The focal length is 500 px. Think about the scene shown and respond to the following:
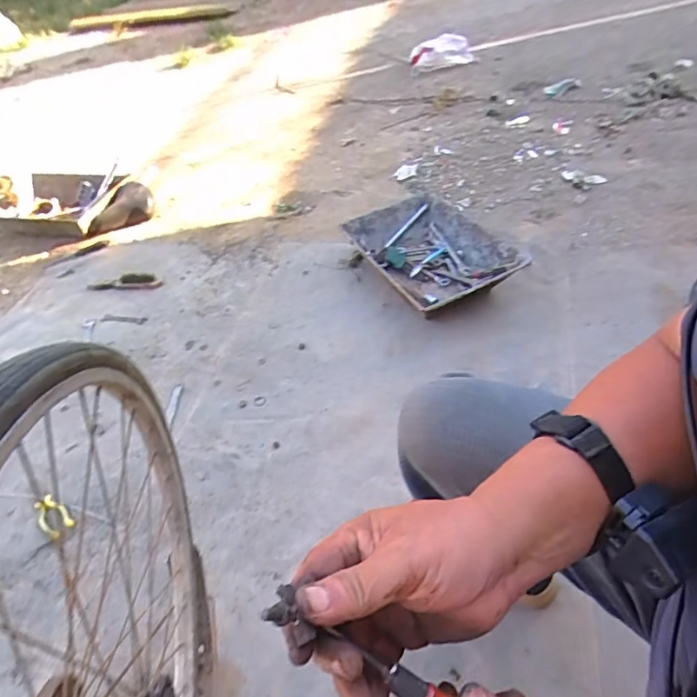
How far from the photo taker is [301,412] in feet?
3.681

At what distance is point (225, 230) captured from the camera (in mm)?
1719

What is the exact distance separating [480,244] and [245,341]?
0.666 metres

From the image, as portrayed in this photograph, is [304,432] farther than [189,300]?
No

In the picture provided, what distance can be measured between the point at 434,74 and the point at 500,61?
25.3 cm

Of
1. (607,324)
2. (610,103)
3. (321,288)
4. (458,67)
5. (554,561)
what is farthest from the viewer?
(458,67)

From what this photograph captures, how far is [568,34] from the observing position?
6.141 ft

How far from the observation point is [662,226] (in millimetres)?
1304

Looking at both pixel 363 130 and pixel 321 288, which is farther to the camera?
pixel 363 130

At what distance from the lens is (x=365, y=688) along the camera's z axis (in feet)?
0.764

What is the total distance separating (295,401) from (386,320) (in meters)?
0.314

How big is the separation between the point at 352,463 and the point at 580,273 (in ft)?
2.485

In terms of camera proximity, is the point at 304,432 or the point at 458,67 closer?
the point at 304,432

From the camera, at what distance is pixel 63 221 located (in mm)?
1730

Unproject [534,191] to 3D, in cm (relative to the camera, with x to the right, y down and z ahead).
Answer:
(54.8, -45.9, 150.7)

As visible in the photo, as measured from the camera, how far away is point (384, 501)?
96.9 centimetres

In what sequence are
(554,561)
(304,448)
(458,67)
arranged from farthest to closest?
(458,67), (304,448), (554,561)

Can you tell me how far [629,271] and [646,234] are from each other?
0.472 ft

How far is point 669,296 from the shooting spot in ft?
3.784

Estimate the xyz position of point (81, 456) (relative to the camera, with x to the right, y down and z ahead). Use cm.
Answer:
(-58.4, 23.8, 106.8)

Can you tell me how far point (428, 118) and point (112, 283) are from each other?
1301 millimetres

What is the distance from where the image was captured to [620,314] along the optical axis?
1.173 metres

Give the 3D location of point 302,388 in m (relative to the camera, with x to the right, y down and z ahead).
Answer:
(-0.109, 0.098, 1.177)
